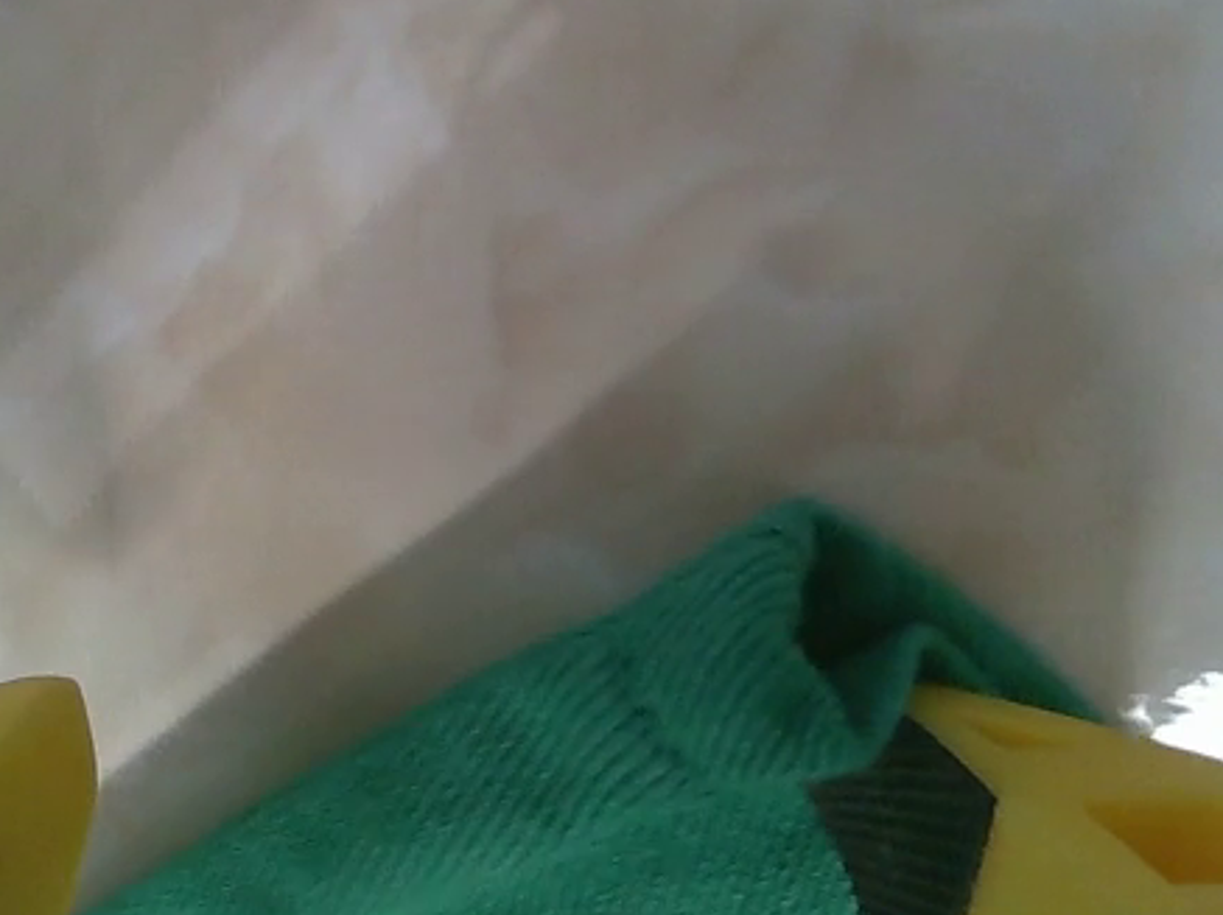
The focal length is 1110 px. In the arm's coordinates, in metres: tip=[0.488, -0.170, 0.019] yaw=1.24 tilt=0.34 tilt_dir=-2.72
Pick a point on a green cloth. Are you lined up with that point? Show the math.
Green cloth: at (594, 807)
Spot straight below the gripper: (483, 710)
Offset right in the image: about 0.010 m
Offset up in the image: about -0.006 m
Image right, in the arm's axes = (cos(yaw), sin(yaw)) = (cos(1.24), sin(1.24)) = (0.325, 0.946)
Image up, in the arm's axes = (-sin(yaw), cos(yaw)) = (-0.946, 0.325)
Move = offset right * image right + offset up * image up = 0.010 * (0.325, 0.946) + (-0.006) * (-0.946, 0.325) = (0.009, 0.008) m
Goal = tip + move = (0.488, -0.170) + (0.009, 0.008) = (0.497, -0.162) m
Length of the move = sqrt(0.009^2 + 0.008^2) = 0.012 m
Lined up (within 0.02 m)? 0.012 < 0.02, so yes
